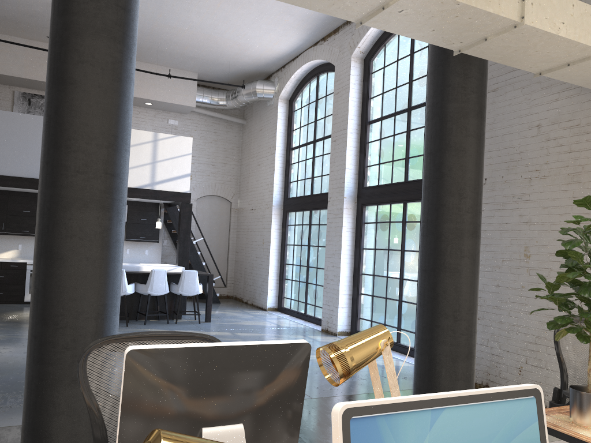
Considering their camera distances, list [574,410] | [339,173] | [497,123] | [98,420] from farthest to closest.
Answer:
[339,173] > [497,123] > [574,410] > [98,420]

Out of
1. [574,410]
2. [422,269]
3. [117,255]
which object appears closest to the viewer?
[574,410]

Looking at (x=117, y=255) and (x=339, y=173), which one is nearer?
(x=117, y=255)

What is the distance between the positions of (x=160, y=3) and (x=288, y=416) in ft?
28.6

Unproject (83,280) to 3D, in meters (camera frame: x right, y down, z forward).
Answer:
(-1.26, 0.30, 3.06)

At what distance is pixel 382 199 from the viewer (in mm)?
8050

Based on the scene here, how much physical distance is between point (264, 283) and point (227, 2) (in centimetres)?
582

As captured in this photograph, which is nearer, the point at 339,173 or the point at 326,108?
the point at 339,173

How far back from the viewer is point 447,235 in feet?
14.5

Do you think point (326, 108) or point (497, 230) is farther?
point (326, 108)

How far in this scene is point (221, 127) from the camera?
43.3ft

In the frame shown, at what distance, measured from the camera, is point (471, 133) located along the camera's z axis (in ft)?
14.5

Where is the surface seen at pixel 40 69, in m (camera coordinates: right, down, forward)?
(-5.30, -3.33, 10.65)

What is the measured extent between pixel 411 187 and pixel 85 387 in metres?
6.16

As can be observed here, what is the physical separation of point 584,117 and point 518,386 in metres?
4.60

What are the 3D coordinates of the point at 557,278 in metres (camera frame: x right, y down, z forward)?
(1.15, 0.21, 2.24)

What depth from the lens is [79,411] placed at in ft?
10.00

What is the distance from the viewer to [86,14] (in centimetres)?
308

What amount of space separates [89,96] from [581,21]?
3.37 meters

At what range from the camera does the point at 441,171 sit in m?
4.46

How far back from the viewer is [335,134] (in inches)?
355

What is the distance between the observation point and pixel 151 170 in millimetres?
9769

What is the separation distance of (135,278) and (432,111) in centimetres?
636
